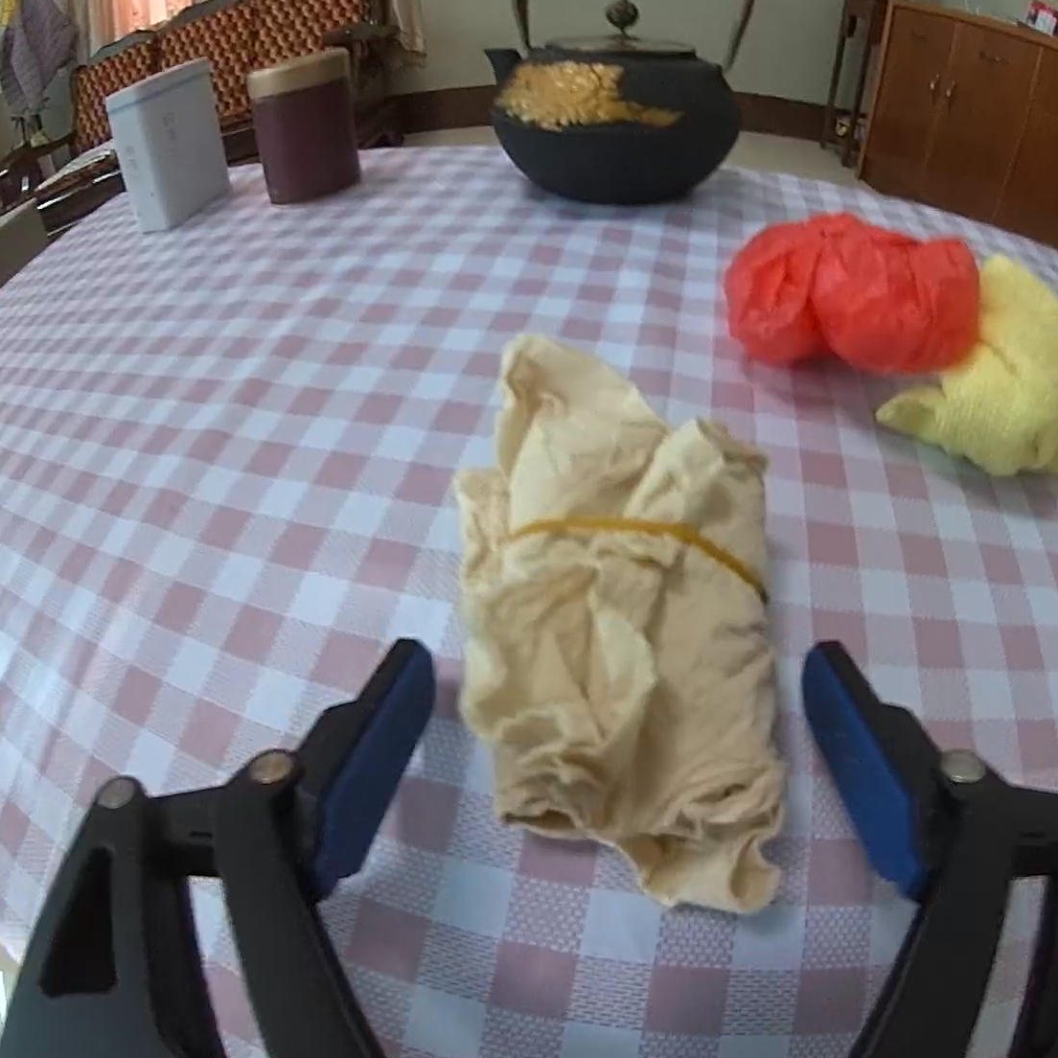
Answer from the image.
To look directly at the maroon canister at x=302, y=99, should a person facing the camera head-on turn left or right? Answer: right
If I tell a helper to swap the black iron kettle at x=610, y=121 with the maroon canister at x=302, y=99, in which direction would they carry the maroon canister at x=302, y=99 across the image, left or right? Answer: right
